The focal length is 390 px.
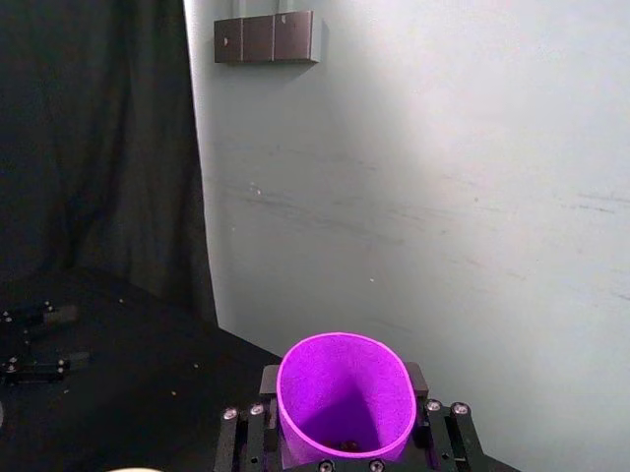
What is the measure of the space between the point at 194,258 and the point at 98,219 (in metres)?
0.235

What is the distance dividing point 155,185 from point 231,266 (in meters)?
0.290

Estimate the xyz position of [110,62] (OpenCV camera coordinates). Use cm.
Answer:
(-43.8, -37.6, 82.7)

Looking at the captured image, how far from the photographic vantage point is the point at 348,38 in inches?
29.27

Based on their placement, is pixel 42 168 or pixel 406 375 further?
pixel 42 168

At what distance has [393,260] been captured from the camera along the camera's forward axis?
0.790 m

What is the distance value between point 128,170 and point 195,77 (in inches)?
11.50

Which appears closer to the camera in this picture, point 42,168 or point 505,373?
point 505,373

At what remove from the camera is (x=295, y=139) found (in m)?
0.857

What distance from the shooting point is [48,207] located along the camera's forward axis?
0.822m

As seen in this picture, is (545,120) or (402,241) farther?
(402,241)

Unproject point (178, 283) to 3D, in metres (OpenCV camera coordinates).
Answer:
(-0.353, 0.123, 1.006)

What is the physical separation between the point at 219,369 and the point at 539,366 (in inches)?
21.80

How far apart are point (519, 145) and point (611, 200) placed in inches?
6.09

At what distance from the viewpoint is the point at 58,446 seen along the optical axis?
44.1cm

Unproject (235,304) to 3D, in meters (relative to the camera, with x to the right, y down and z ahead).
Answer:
(-0.221, 0.191, 1.093)

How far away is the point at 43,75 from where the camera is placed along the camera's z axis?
0.755 meters

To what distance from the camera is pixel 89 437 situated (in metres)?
0.455

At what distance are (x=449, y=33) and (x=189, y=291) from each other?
2.656 ft

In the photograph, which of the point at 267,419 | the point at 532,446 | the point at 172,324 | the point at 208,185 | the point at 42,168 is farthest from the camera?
the point at 208,185

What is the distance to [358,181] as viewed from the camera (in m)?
0.795

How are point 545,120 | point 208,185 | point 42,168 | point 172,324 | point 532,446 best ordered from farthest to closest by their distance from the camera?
point 208,185, point 42,168, point 532,446, point 172,324, point 545,120

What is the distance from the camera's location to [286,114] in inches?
33.74
